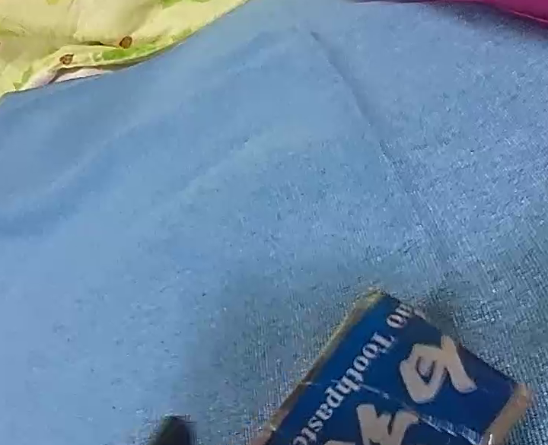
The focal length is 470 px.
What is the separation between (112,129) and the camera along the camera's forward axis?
388 millimetres

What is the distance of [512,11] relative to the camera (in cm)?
19.8

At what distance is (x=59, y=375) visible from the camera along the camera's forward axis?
23.5 centimetres

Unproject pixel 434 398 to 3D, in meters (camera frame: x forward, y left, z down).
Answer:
(0.076, -0.029, 0.031)

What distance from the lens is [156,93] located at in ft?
1.274

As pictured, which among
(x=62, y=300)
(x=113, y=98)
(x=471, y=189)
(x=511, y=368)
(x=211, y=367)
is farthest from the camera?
(x=113, y=98)

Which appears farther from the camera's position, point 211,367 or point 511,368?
point 211,367

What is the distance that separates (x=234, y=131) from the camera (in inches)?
10.65

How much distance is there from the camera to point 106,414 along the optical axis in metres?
0.196

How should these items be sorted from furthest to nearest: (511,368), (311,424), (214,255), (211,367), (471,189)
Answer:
(214,255)
(211,367)
(471,189)
(511,368)
(311,424)

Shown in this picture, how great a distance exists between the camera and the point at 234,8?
0.476 metres

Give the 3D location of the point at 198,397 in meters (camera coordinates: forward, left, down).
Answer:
(0.171, 0.030, 0.067)

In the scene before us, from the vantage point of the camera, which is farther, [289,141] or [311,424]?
[289,141]

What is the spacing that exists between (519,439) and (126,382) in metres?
0.168

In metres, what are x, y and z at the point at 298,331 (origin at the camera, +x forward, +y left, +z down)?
(0.162, -0.009, 0.038)

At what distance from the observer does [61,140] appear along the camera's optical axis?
0.419m

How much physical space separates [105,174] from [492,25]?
0.283 m

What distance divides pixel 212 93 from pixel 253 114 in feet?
0.215

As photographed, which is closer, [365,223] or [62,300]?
[365,223]

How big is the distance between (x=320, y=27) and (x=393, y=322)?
0.263m

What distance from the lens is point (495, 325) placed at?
0.120 meters

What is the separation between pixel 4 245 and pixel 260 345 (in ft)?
1.112

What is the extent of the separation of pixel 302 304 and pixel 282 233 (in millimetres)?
38
